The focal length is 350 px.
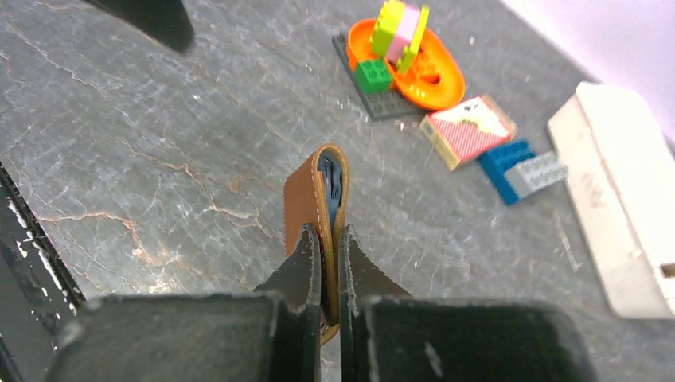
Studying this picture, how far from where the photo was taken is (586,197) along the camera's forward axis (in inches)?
15.17

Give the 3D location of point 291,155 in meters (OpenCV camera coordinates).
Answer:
(-0.043, -0.036, 0.339)

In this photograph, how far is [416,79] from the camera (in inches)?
15.33

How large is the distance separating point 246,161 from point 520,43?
47.8cm

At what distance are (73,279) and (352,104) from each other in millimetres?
300

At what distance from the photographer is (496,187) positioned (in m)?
0.38

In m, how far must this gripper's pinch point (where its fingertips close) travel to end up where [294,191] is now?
0.03

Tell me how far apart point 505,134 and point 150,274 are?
39.0 centimetres

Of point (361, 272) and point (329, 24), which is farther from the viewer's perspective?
point (329, 24)

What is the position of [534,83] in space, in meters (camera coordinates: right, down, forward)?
(0.289, -0.158, 0.497)

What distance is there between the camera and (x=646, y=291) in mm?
318

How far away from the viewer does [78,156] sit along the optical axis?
0.939ft

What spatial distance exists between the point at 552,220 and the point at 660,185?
0.387ft

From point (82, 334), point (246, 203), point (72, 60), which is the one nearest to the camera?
point (82, 334)

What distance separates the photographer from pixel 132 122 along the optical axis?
0.31m

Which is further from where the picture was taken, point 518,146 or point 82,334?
point 518,146

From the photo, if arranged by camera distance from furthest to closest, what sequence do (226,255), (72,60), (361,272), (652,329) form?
(652,329), (72,60), (226,255), (361,272)

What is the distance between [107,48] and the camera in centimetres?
34.2

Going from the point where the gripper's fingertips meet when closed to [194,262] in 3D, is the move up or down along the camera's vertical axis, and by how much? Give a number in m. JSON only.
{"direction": "down", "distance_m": 0.039}

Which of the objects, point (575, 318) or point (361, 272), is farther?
point (575, 318)

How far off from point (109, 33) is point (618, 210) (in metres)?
0.55

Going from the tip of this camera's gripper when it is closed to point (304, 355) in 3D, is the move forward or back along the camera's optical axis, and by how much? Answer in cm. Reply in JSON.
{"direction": "back", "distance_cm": 9.4}

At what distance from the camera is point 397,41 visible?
0.37 meters

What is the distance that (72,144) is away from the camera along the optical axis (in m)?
0.29

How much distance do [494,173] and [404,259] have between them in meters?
0.15

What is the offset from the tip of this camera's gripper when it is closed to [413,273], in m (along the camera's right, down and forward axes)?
(0.073, 0.057, 0.165)

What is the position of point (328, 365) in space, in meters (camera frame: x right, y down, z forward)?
(-0.002, 0.050, 0.098)
